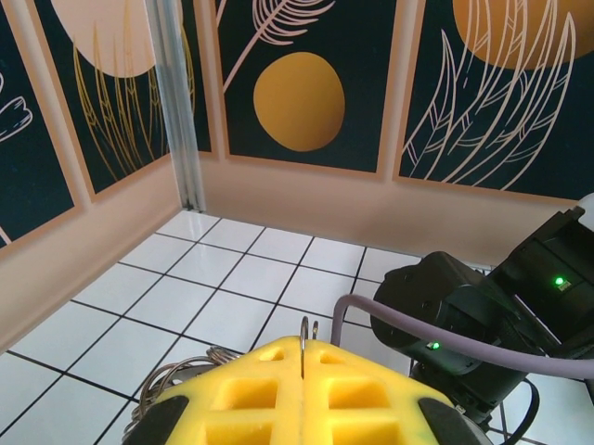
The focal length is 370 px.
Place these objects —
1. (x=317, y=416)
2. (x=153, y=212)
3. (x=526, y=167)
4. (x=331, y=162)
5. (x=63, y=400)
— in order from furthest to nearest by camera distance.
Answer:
(x=153, y=212)
(x=331, y=162)
(x=526, y=167)
(x=63, y=400)
(x=317, y=416)

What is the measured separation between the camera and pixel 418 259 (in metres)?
0.647

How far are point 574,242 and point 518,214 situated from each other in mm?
449

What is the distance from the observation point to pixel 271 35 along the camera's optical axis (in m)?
0.633

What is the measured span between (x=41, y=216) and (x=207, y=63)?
15.54 inches

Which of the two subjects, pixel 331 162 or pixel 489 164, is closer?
pixel 489 164

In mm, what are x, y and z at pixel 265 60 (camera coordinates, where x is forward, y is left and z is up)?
(658, 53, 295)

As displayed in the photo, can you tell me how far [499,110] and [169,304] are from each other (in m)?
0.595

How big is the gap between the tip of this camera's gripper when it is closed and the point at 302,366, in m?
0.019

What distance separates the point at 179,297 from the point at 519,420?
465 millimetres

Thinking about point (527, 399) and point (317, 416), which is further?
point (527, 399)

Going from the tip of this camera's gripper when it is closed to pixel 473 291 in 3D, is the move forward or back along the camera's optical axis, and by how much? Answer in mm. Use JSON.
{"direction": "forward", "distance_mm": 129}

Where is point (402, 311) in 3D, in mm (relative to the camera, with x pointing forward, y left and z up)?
(246, -72, -58)

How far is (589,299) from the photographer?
22.4 cm

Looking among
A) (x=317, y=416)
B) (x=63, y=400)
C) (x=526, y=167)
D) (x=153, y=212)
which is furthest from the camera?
(x=153, y=212)

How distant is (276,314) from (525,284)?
343mm

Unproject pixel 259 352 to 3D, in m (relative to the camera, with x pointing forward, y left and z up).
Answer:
(0.082, 0.008, -0.029)

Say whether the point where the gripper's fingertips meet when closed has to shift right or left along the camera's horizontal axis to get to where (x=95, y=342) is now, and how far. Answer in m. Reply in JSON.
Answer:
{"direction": "left", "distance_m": 0.269}

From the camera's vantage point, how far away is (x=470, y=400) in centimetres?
26.1

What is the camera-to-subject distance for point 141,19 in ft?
2.093

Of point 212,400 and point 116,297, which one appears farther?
point 116,297

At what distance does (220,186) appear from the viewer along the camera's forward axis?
828 mm

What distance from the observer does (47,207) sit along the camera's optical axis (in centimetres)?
53.0

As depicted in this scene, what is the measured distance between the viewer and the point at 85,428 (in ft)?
1.277

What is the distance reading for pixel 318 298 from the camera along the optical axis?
1.839 feet

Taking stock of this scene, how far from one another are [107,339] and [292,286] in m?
0.273

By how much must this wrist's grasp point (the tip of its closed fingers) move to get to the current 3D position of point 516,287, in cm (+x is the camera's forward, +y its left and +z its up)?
(18.0, -16.5, -1.3)
